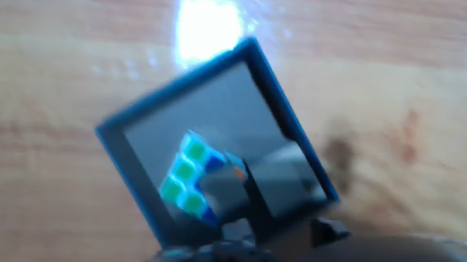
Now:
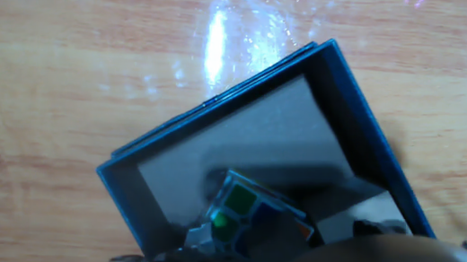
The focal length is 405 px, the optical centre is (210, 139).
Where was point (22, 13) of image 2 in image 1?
[31, 12]
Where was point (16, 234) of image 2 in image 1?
[31, 184]
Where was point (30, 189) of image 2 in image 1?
[41, 149]
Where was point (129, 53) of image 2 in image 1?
[114, 43]
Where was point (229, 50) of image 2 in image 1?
[191, 41]
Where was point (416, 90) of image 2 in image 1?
[330, 70]
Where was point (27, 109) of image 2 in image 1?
[36, 88]
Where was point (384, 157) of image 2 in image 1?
[293, 117]
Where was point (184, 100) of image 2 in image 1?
[157, 80]
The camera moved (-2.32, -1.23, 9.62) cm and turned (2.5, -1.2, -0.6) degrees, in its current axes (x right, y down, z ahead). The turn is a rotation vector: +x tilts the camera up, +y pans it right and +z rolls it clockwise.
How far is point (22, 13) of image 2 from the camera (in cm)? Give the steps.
Match in image 1: (31, 12)
Lens distortion: small
Corrected for the turn = (31, 12) rotated by (-2.5, 1.2, 0.6) degrees = (44, 30)
Shift in x = 44 - 22 = 22 px
Pixels from centre = 44 - 210 = -166 px
Depth = (focal length · move right - pixels from centre · move ahead) / shift = (405 · (-2.32) - (-166) · 9.62) / 22 = (-939.6 - (-1596.92)) / 22 = 657.32 / 22 = 29.9 cm
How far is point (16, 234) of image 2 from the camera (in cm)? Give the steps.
Match in image 1: (31, 184)
Lens distortion: small
Corrected for the turn = (31, 184) rotated by (-2.5, 1.2, 0.6) degrees = (40, 200)
Shift in y = 200 - 234 = -34 px
Pixels from centre = 200 - 139 = 61 px
Depth = (focal length · move down - pixels from centre · move ahead) / shift = (405 · (-1.23) - 61 · 9.62) / (-34) = (-498.15 - 586.82) / (-34) = -1084.97 / (-34) = 31.9 cm
